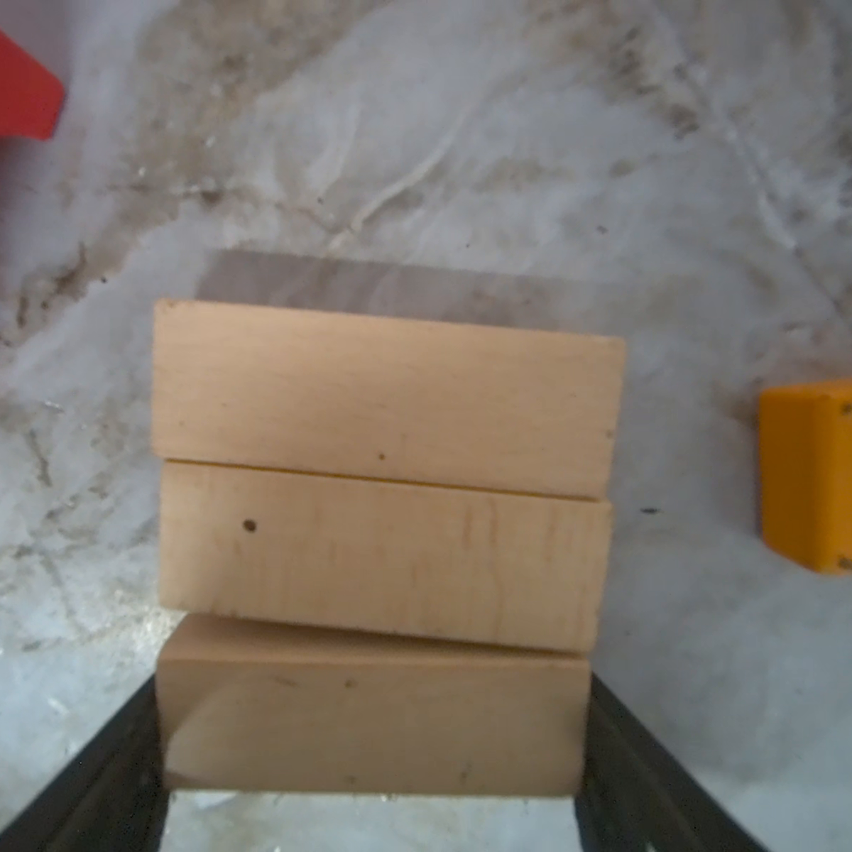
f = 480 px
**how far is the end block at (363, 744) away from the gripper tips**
1.2 centimetres

